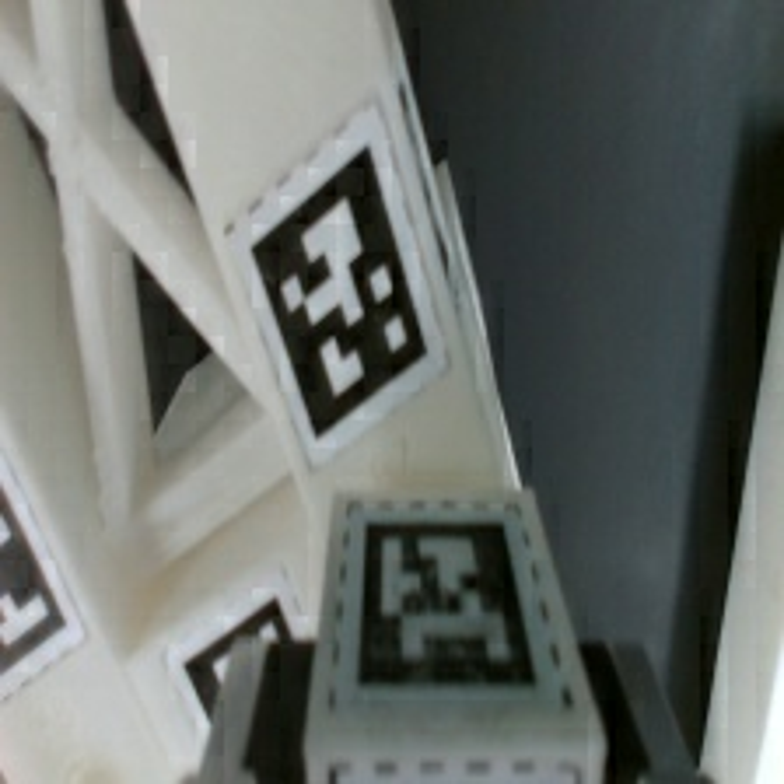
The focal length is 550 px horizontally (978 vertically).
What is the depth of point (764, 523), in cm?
18.7
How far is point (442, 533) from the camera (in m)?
0.081
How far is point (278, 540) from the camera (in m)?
0.104
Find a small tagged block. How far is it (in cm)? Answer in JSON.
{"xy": [446, 649], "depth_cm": 6.7}
